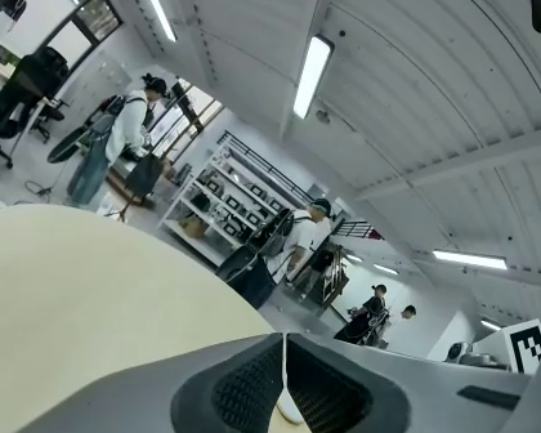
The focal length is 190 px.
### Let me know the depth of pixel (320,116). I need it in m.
Close to 2.18 meters.

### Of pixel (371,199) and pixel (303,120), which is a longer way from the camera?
Pixel (371,199) lies farther out.

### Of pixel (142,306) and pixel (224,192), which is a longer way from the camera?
It would be pixel (224,192).

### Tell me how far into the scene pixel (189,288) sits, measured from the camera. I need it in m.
Roughly 0.65 meters from the viewpoint.

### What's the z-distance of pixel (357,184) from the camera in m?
3.64 meters from the camera.

